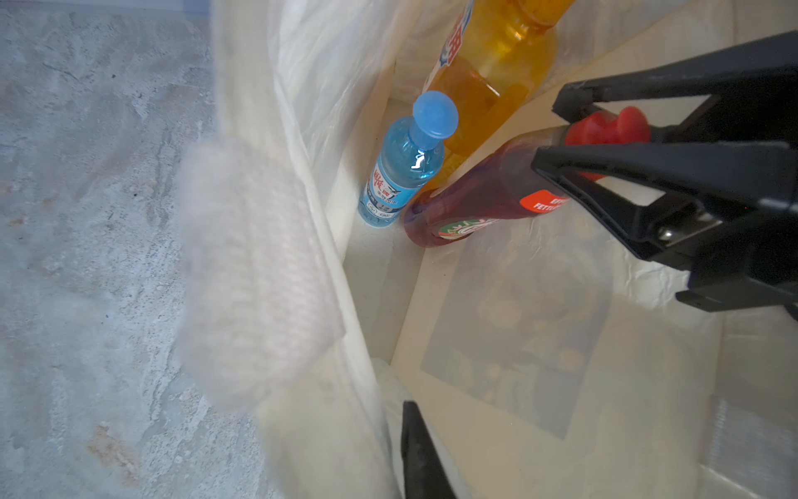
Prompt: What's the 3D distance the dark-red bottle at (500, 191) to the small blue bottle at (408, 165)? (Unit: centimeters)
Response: 6.9cm

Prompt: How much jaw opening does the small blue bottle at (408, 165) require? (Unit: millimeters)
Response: 47mm

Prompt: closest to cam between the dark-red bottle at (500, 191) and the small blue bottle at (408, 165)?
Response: The dark-red bottle

